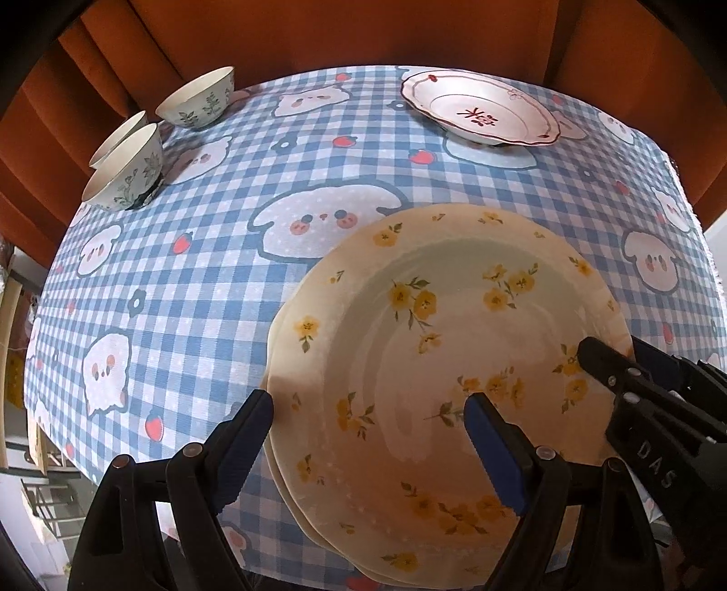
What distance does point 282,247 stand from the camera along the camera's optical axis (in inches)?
7.71

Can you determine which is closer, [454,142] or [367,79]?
[454,142]

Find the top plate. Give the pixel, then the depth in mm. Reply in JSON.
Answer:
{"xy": [445, 346], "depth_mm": 147}

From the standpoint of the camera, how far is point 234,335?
0.577 ft

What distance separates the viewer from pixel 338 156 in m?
0.23

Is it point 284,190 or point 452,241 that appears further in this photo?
point 284,190

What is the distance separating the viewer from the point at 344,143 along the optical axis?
0.23 m

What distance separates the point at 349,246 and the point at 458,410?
10.3cm

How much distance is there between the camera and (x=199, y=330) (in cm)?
17.9

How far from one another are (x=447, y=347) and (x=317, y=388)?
0.239 ft

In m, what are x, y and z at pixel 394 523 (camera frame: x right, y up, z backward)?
(0.012, -0.091, -0.099)

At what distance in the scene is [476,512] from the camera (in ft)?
0.35

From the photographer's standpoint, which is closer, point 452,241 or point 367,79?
point 452,241

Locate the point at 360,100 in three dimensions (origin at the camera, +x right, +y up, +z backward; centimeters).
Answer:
(-0.8, 26.4, -26.6)

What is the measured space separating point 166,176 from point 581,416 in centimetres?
46.5

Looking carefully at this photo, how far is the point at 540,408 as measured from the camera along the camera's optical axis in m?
0.13

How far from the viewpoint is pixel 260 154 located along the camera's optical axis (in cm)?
24.1

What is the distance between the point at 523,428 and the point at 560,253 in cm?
10.2
